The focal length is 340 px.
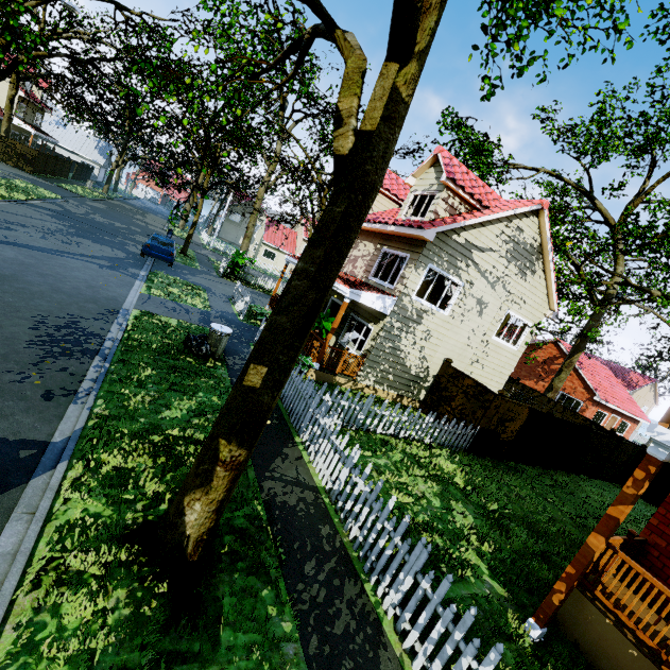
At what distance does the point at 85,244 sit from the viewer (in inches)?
643

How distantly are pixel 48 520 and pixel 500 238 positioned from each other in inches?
579

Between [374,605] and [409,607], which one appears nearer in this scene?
[409,607]

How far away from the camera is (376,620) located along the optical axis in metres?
4.49

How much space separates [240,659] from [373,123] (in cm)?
554

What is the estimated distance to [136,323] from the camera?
10.3m

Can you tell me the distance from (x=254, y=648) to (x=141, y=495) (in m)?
2.45

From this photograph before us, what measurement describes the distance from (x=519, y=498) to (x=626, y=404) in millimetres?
29739

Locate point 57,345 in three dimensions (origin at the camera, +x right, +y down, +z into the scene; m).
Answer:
(-6.01, 0.23, 7.35)

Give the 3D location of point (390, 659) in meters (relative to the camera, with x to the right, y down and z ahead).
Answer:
(0.66, 3.90, 4.08)

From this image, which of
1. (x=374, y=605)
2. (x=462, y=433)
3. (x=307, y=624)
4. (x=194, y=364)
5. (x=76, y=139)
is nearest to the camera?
(x=307, y=624)

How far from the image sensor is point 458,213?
12613 mm

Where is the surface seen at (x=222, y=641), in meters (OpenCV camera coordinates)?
(-1.17, 3.18, 3.51)

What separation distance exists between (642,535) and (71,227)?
2538 cm

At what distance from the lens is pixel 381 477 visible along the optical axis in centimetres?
774

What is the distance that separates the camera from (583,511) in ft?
38.4

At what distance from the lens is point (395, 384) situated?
13.8 metres

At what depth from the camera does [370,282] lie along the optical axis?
1421cm

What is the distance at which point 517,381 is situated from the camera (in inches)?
974

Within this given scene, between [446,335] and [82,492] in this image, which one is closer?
[82,492]

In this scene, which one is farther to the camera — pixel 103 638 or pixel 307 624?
pixel 307 624

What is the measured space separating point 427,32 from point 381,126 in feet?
3.48

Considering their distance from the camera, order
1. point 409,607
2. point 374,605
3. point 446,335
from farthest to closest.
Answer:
point 446,335 > point 374,605 > point 409,607
